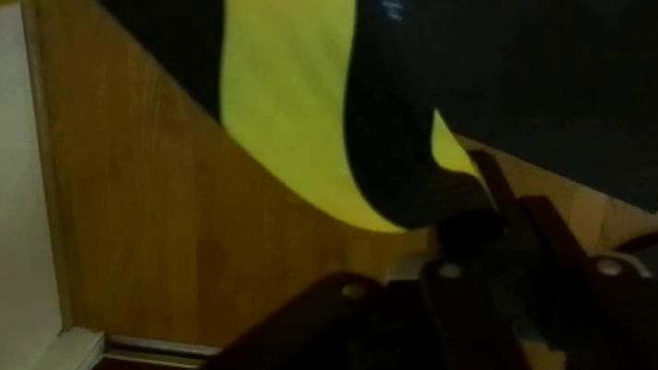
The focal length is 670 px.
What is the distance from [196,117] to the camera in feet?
3.869

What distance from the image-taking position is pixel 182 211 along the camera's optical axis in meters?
1.262

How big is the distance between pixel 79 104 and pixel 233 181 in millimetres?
297

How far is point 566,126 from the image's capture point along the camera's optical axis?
109.7 centimetres

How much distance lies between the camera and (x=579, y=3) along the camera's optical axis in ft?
3.311

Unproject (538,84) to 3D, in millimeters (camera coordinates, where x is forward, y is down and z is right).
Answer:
(1075, -165, 343)

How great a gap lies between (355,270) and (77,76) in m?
0.596

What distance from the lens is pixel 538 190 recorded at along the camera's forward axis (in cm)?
115.2

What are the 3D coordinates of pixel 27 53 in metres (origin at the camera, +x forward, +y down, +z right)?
(1.170, -0.223, -0.508)

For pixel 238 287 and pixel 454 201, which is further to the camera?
pixel 238 287

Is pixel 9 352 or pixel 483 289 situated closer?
pixel 483 289

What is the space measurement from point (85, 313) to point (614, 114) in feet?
3.531

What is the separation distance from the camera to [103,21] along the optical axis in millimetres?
1137

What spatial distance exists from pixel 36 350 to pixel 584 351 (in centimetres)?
137.9

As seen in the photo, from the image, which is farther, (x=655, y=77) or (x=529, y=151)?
(x=529, y=151)

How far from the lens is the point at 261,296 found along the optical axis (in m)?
1.319

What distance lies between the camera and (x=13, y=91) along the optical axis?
114.2 centimetres
